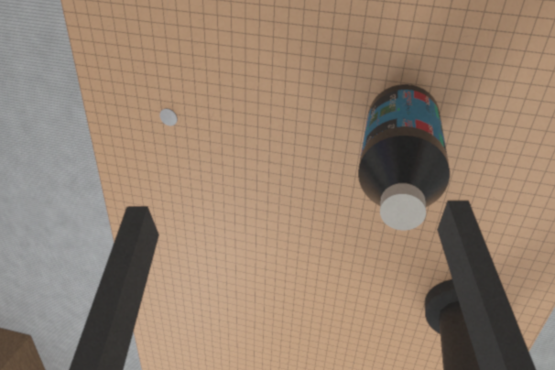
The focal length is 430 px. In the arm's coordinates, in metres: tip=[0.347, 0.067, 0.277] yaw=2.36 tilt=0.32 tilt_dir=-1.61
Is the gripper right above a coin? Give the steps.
Coin: at (168, 116)
Going straight down, the gripper lands at: (362, 31)
Offset right in the picture ~ -0.207 m
Offset up in the picture ~ -0.098 m
Picture right, in the arm's axes = (cos(yaw), sin(yaw)) = (cos(2.36), sin(2.36)) = (-0.710, 0.704)
Picture up, in the arm's axes = (-sin(yaw), cos(yaw)) = (-0.704, -0.710)
Move = offset right * picture right + offset up * picture up = -0.207 * (-0.710, 0.704) + (-0.098) * (-0.704, -0.710) = (0.216, -0.076) m
New position = tip + move = (0.347, 0.067) + (0.216, -0.076) = (0.563, -0.009) m
Length of the move = sqrt(0.216**2 + (-0.076)**2) = 0.229 m
Lined up (within 0.02 m)? 0.229 >= 0.02, so no
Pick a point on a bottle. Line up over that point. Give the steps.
Bottle: at (404, 155)
Going straight down, the gripper lands at: (362, 31)
Offset right in the picture ~ 0.043 m
Offset up in the picture ~ -0.056 m
Picture right, in the arm's axes = (cos(yaw), sin(yaw)) = (cos(2.36), sin(2.36)) = (-0.710, 0.704)
Picture up, in the arm's axes = (-sin(yaw), cos(yaw)) = (-0.704, -0.710)
Move = offset right * picture right + offset up * picture up = 0.043 * (-0.710, 0.704) + (-0.056) * (-0.704, -0.710) = (0.009, 0.070) m
New position = tip + move = (0.347, 0.067) + (0.009, 0.070) = (0.356, 0.137) m
Length of the move = sqrt(0.009**2 + 0.070**2) = 0.071 m
Lined up before moving (within 0.02 m)? 0.071 >= 0.02, so no
